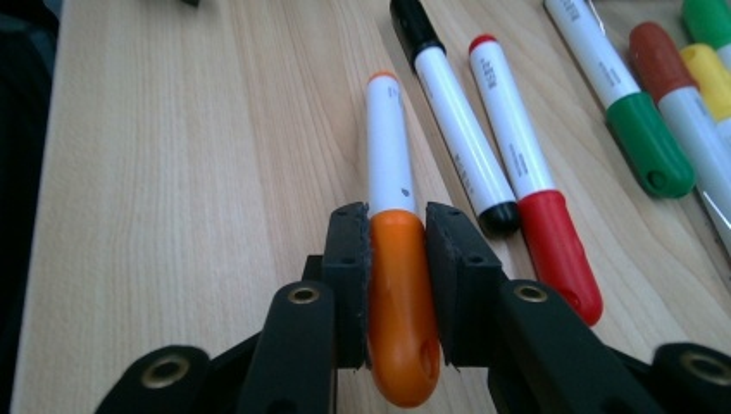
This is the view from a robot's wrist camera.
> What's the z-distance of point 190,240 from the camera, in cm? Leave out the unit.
13.8
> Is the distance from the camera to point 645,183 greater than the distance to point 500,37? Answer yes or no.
No.
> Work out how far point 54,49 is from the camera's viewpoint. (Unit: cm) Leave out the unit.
26.0
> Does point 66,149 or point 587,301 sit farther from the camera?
point 66,149
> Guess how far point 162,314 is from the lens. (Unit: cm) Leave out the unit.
12.5
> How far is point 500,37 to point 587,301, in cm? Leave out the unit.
14.4
